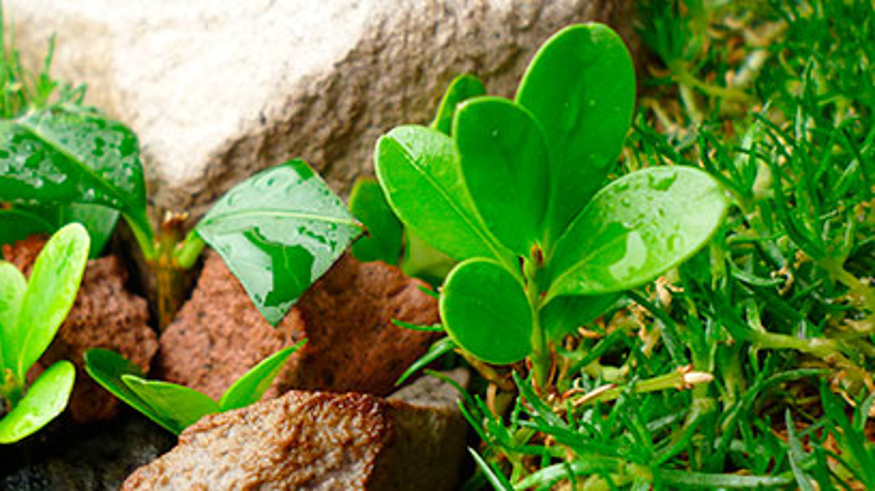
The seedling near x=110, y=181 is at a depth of 29.1cm.
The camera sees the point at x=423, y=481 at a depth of 26.1cm.
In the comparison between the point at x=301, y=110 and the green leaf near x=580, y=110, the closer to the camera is the green leaf near x=580, y=110.
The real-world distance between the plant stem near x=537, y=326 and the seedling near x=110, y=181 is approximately 9.7cm.
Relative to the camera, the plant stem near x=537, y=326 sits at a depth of 25.1cm.
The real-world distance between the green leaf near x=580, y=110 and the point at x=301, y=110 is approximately 7.9cm.
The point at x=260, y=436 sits 24.7cm from the camera.
